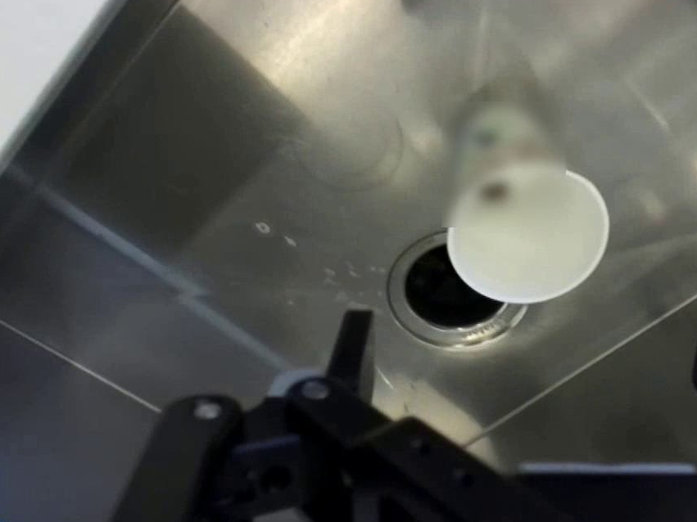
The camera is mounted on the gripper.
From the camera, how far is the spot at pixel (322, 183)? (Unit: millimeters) Looks like 437 millimeters.
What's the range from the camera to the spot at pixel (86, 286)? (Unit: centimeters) Somewhere near 50.1 centimeters.
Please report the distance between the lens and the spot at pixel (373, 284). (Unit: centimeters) Maybe 48.5 centimeters.
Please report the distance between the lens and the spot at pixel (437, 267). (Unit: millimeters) It's 475 millimeters away.
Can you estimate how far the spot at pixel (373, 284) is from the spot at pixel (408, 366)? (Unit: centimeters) Just about 9.5 centimeters.
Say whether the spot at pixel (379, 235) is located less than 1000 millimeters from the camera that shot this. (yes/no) Yes.
